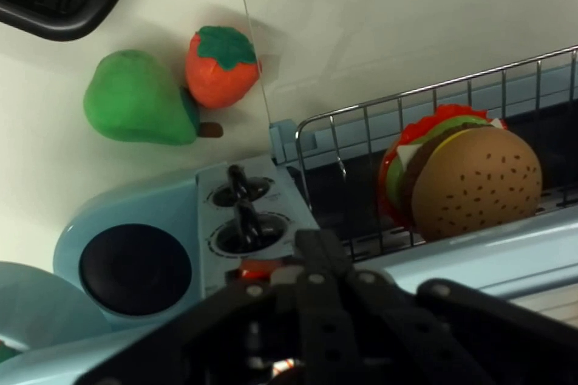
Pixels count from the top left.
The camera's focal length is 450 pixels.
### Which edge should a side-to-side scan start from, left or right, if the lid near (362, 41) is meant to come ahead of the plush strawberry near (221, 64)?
right

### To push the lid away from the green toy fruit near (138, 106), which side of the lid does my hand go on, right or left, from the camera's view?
left

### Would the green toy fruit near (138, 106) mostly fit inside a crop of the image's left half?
yes

